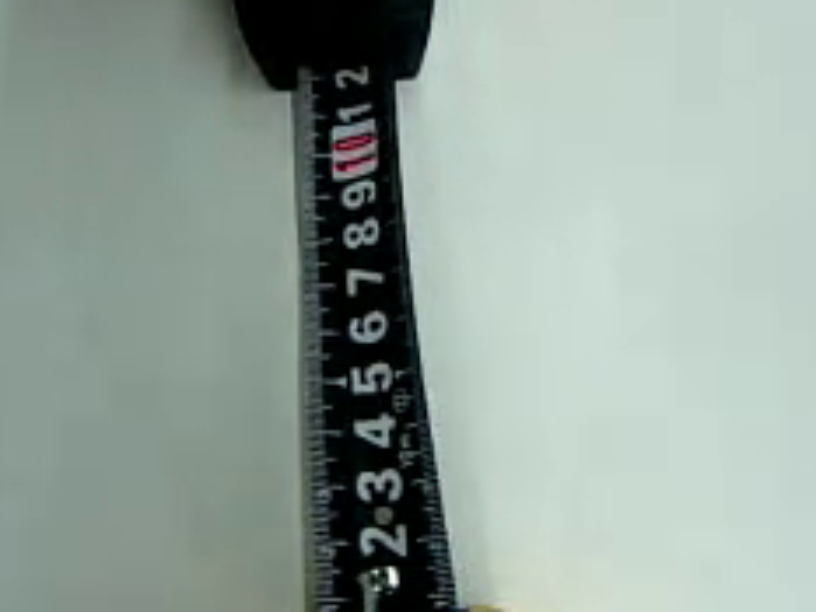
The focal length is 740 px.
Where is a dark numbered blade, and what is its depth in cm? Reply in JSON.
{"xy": [383, 599], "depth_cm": 11.5}
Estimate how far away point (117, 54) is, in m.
0.181
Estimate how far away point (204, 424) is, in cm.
14.1
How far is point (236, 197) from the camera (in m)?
0.161
